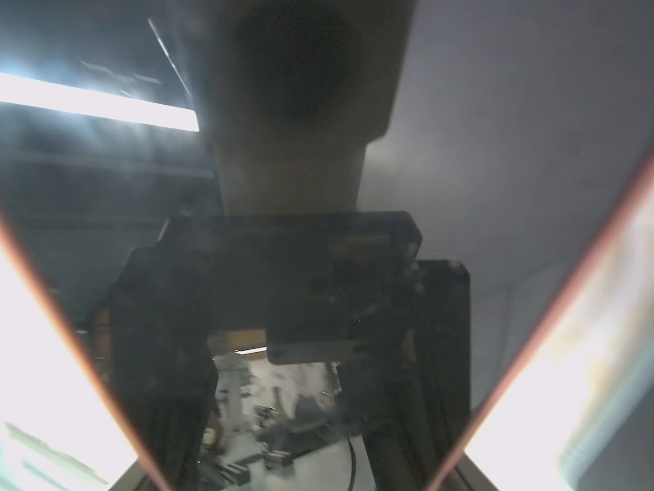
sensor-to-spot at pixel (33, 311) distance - 0.20 meters
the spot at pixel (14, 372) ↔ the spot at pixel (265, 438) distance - 0.28 meters
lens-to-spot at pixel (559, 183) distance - 0.15 meters
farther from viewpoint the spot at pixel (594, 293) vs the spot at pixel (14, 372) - the spot at pixel (14, 372)
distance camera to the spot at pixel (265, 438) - 0.07 meters
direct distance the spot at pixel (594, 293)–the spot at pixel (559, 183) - 0.06 meters
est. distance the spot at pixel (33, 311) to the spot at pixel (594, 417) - 0.38 meters
